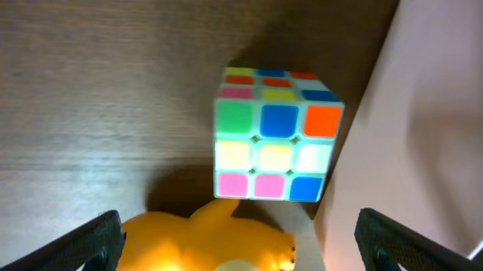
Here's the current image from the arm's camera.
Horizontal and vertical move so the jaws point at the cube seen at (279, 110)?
right by 0.017 m and up by 0.035 m
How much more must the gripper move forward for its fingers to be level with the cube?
0.031 m
